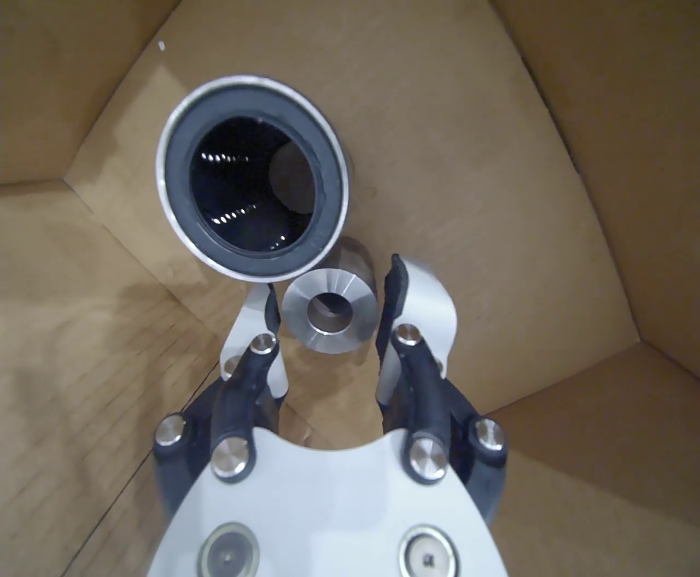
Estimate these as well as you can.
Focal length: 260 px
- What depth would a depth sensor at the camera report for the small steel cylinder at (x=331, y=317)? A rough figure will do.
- 10 cm
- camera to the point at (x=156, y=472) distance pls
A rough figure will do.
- 7 cm
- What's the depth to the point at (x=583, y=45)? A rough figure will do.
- 7 cm
